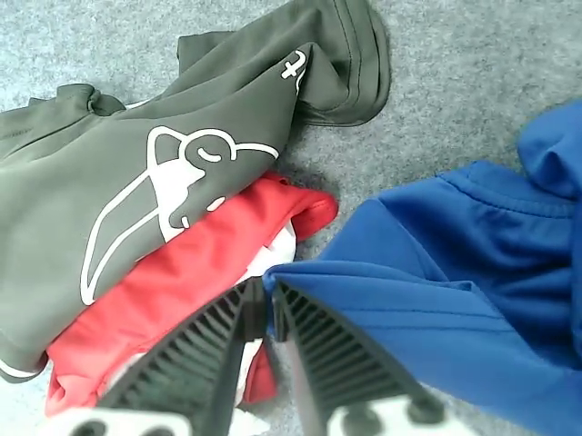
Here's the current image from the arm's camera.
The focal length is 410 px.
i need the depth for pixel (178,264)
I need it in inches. 8.5 inches
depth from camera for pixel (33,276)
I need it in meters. 0.218 meters
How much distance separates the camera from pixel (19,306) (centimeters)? 22.1 centimeters
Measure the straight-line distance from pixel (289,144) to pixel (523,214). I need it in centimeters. 14.0 centimeters
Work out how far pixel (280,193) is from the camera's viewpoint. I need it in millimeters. 221 millimeters
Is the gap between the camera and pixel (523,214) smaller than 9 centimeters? nope
